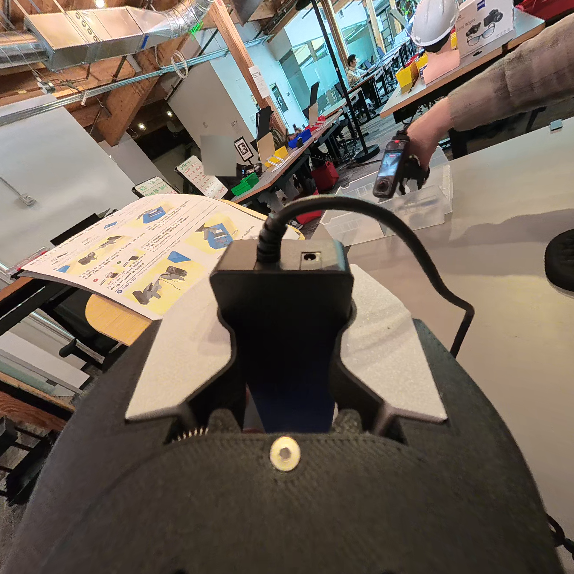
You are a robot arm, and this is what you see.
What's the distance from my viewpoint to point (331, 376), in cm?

7.7 centimetres

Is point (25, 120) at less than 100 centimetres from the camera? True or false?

False

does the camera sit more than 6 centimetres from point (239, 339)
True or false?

True

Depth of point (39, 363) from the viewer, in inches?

110.2 inches

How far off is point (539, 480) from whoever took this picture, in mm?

222 millimetres

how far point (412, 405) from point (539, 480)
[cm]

29.8 centimetres

